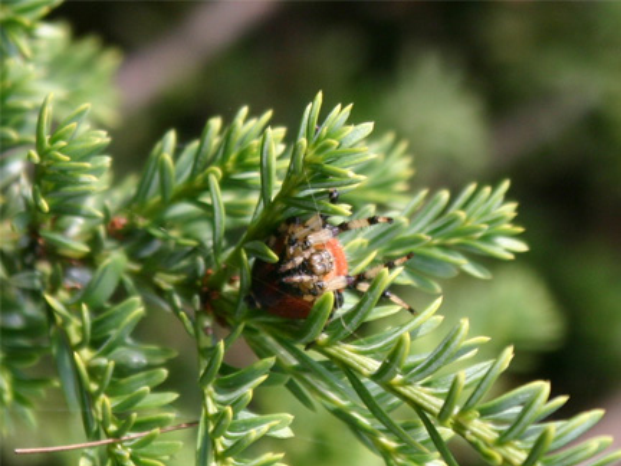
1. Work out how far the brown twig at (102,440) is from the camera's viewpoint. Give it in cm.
16.4
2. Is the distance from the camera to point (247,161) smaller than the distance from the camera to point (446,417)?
no
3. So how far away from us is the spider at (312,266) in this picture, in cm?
16.4
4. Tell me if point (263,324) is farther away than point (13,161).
no
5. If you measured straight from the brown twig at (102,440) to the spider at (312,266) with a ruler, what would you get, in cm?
3.4
